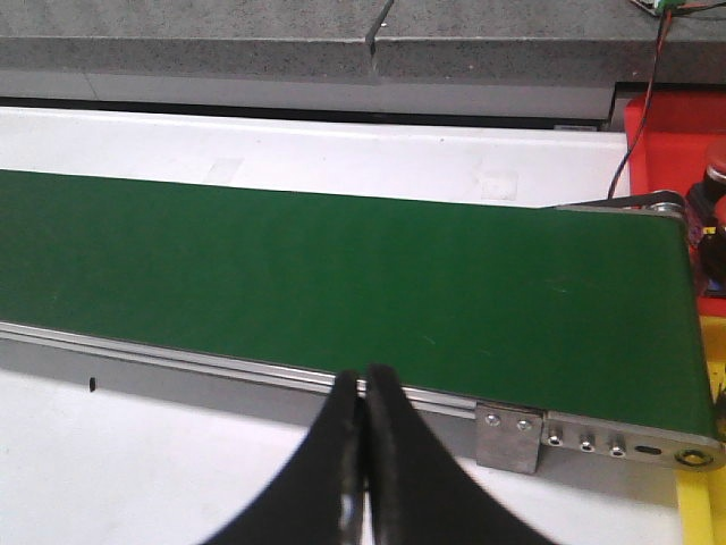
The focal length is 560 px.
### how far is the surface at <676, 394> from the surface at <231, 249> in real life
27.9 centimetres

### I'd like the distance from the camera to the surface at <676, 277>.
32.3 centimetres

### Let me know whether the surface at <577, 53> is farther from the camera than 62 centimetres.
no

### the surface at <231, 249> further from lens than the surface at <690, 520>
yes

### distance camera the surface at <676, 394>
27.3 centimetres

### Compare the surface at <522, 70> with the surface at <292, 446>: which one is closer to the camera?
the surface at <292, 446>

